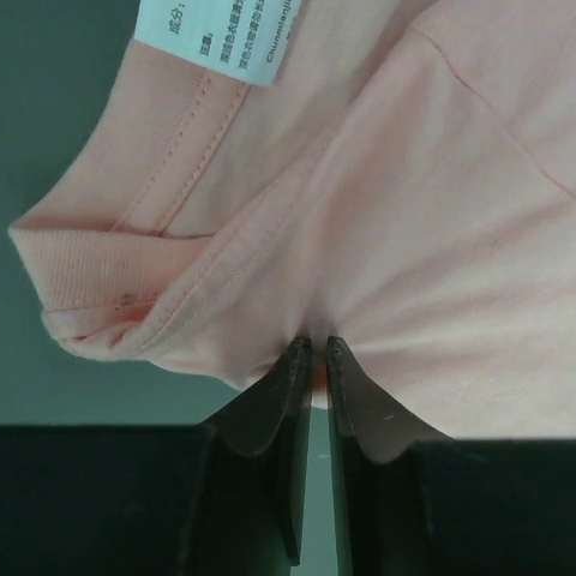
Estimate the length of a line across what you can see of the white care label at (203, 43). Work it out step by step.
Real size ≈ 3.3 cm
Edges: (145, 43), (288, 43)
Size in the image = 288 - 145 = 143 px
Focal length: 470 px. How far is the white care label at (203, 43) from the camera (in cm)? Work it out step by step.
Depth = focal length × real size / size in the image = 470 × 3.3 / 143 = 10.8 cm
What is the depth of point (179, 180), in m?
0.126
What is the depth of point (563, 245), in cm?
14.5
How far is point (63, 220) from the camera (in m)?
0.125
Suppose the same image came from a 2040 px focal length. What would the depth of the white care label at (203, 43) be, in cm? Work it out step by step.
Depth = focal length × real size / size in the image = 2040 × 3.3 / 143 = 47.1 cm
